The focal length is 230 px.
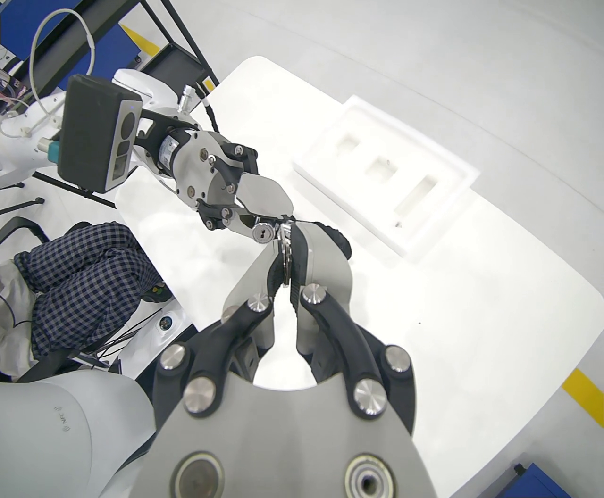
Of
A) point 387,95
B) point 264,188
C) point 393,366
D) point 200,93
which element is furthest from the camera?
point 387,95

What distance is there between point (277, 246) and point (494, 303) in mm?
461

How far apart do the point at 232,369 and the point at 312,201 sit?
1.472 ft

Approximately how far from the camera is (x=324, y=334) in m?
0.077

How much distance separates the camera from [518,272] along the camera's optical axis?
0.374 m

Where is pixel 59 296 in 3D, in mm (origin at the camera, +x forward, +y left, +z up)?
(651, 707, -167)

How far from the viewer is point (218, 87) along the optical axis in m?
0.633

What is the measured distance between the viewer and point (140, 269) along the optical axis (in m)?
0.739

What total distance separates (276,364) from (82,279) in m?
0.664

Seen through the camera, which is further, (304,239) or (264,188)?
(264,188)

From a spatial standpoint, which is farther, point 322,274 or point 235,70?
point 235,70

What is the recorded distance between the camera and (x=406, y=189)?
0.423 meters

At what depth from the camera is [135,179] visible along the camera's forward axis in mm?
629

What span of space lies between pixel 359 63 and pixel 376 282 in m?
1.420

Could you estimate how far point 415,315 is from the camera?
0.403 metres

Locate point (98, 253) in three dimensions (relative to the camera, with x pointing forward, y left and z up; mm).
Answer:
(718, 631, -37)

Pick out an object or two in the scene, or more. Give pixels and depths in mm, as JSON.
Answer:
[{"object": "keyhole", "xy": [263, 233], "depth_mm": 183}]

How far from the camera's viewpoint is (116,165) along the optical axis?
0.502ft
